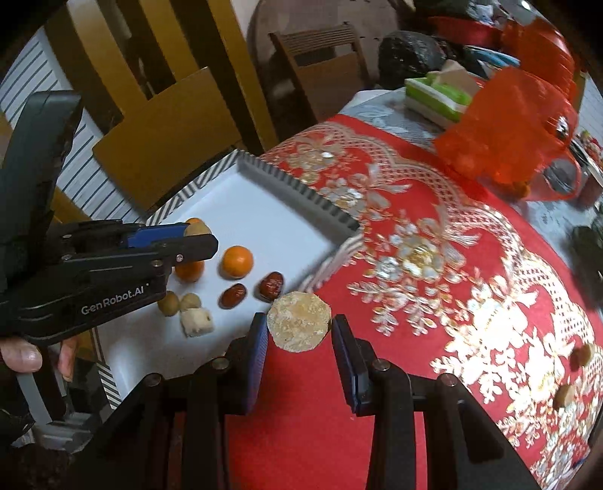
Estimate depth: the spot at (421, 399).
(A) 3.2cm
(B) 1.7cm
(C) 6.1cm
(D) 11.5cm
C
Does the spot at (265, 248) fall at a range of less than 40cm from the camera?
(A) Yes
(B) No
A
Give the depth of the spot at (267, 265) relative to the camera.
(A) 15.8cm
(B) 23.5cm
B
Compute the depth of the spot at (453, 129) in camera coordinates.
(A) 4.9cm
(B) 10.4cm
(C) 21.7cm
C
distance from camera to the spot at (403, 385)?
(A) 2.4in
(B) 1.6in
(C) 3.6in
A
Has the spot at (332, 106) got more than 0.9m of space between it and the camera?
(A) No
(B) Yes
A
